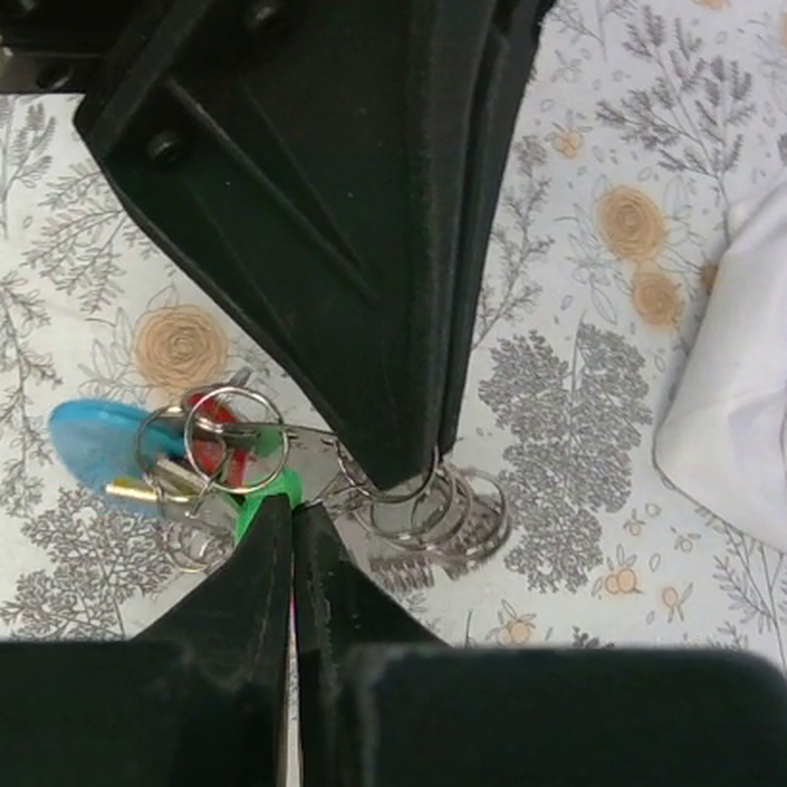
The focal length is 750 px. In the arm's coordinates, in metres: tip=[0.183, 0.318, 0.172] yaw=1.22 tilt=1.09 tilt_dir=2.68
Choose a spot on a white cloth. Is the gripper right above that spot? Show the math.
White cloth: at (784, 427)
Where the gripper would land: (215, 552)
Offset right in the image ≈ 0.279 m
Offset up in the image ≈ 0.063 m
Image right, in the arm's axes = (cos(yaw), sin(yaw)) = (cos(1.22), sin(1.22)) = (0.344, 0.939)
Image up, in the arm's axes = (-sin(yaw), cos(yaw)) = (-0.939, 0.344)
Move = offset right × image right + offset up × image up = 0.279 × (0.344, 0.939) + 0.063 × (-0.939, 0.344) = (0.037, 0.284) m
Target = tip + move = (0.183, 0.318) + (0.037, 0.284) = (0.220, 0.602) m
Distance to move = √(0.037² + 0.284²) = 0.286 m
Lined up (within 0.02 m)? 0.286 ≥ 0.02, so no
